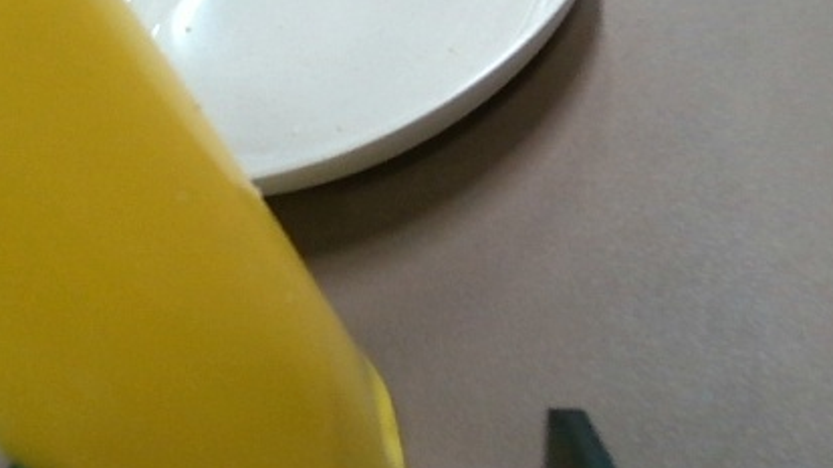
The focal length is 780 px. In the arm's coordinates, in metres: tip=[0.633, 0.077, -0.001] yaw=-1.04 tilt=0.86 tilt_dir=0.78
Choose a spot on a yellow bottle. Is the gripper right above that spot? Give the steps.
Yellow bottle: at (1, 212)
Spot straight below the gripper: (337, 434)
Gap right in the picture ≈ 0.008 m, ignoring height (the point only appears left of the landing spot because of the viewpoint)
Gap up in the picture ≈ -0.021 m, ignoring height (the point only appears above the landing spot because of the viewpoint)
Picture right, in the arm's axes = (cos(yaw), sin(yaw)) = (cos(-1.04), sin(-1.04)) = (0.506, -0.862)
Picture up, in the arm's axes = (-sin(yaw), cos(yaw)) = (0.862, 0.506)
Move = gap right × picture right + gap up × picture up = 0.008 × (0.506, -0.862) + (-0.021) × (0.862, 0.506) = (-0.014, -0.018) m
Target = tip + move = (0.633, 0.077) + (-0.014, -0.018) = (0.619, 0.059) m
Distance to move = √((-0.014)² + (-0.018)²) = 0.023 m
Lined up (within 0.02 m)? 0.023 ≥ 0.02, so no
